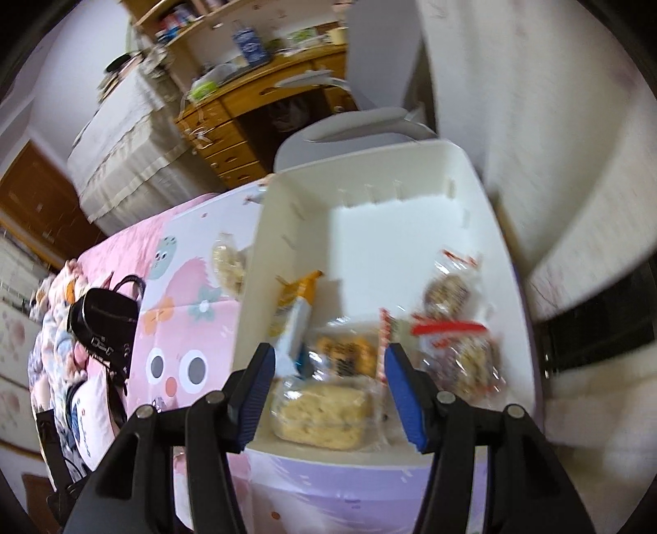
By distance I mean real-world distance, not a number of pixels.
distance between pixel (287, 114) and pixel (156, 284) ... 136.5 cm
camera-to-pixel (383, 276) distance ... 29.6 cm
range to pixel (263, 228) ... 27.8 cm
pixel (156, 284) vs pixel (338, 239) nearer camera ... Pixel (338, 239)
closer to viewer pixel (223, 335) vs pixel (426, 300) ... Pixel (426, 300)
distance from camera to pixel (287, 114) ... 130.7 cm
